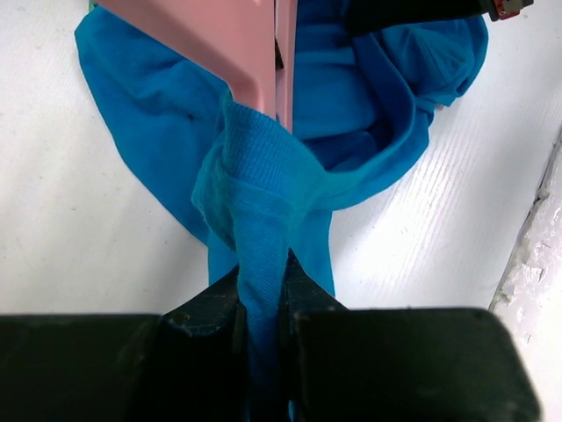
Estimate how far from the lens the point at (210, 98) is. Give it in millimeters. 261 mm
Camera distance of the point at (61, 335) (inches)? 1.3 in
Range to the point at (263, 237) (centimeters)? 8.9 cm
